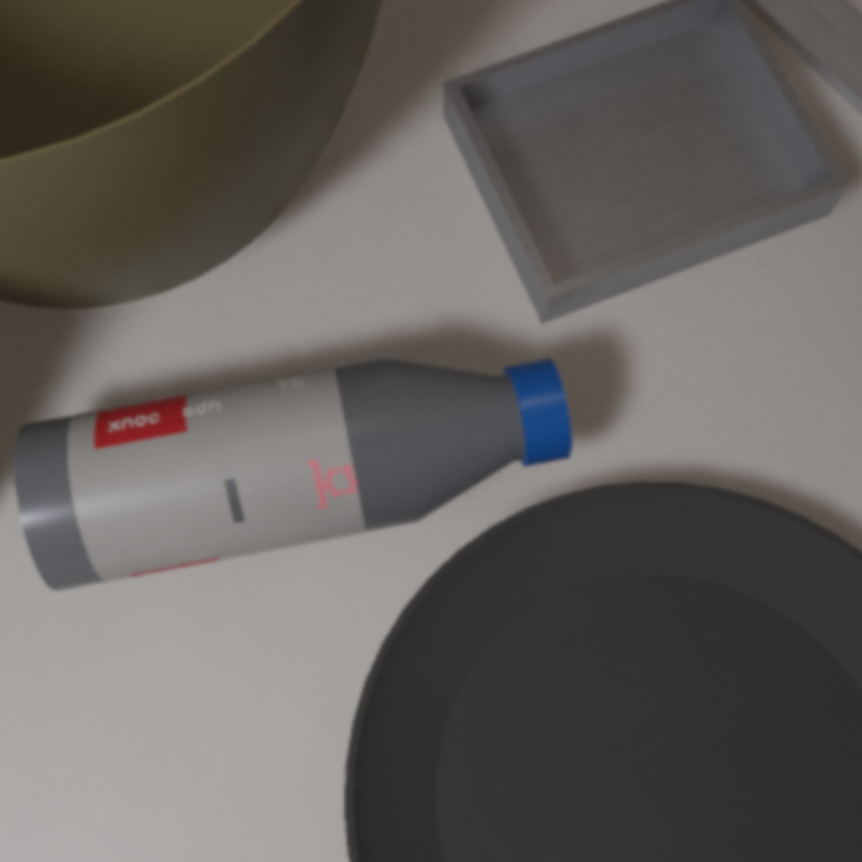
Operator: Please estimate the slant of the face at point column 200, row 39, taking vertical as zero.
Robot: ~90°
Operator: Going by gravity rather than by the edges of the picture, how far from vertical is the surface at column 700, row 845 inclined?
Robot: ~90°
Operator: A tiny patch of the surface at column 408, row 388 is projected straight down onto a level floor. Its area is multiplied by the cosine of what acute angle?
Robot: ~28°
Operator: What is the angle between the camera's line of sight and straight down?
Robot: ~18°
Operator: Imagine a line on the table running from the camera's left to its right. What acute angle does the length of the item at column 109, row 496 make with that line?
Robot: ~11°
